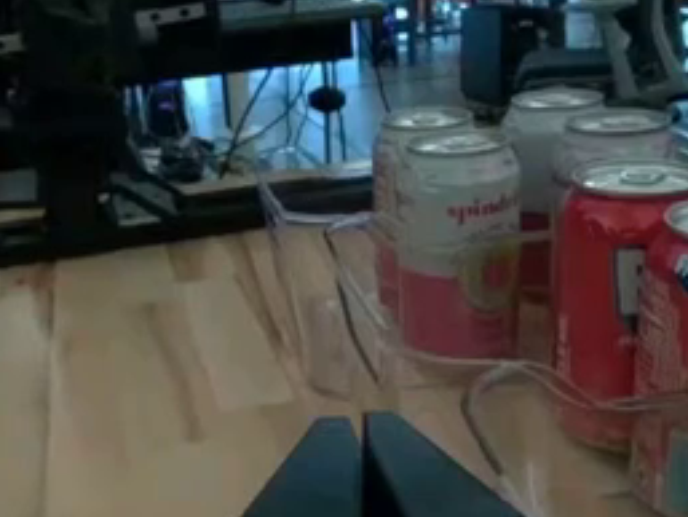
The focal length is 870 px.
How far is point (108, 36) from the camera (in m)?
0.542
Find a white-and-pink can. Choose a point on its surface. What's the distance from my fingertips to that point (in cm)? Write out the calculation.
Where the fingertips would meet: pixel (337, 451), depth ~ 10.9 cm
White-and-pink can: pixel (461, 180), depth ~ 44.0 cm
Ahead = object depth - fingertip depth = 44.0 - 10.9 = 33.1 cm
Right of the fingertips ~ 9.5 cm
Down from the fingertips ~ -8.0 cm
Distance = sqrt(ahead**2 + right**2 + down**2) = sqrt(33.1**2 + 9.5**2 + (-8.0)**2) = 35.4 cm
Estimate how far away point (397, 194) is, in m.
0.465
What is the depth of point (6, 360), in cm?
57.0
